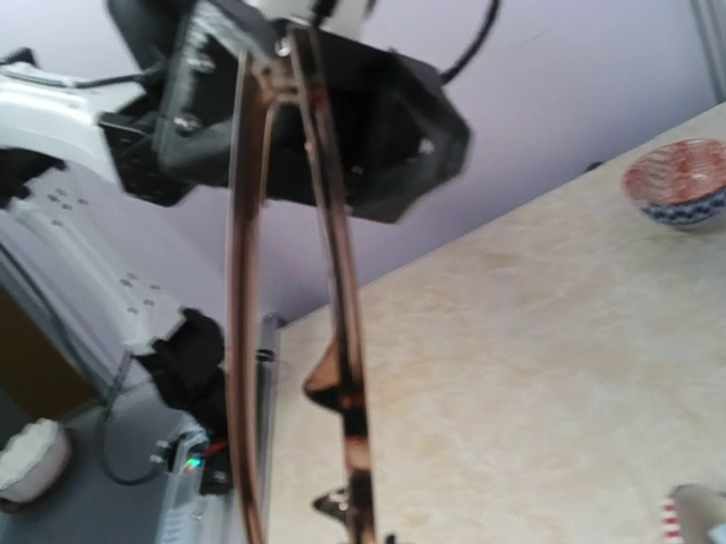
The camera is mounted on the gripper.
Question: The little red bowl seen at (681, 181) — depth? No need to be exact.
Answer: 56 centimeters

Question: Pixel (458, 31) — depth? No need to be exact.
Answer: 68 centimeters

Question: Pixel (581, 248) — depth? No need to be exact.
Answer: 60 centimeters

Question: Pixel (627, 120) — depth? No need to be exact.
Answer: 75 centimeters

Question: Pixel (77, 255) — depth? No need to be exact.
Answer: 50 centimeters

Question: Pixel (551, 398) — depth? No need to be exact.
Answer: 46 centimeters

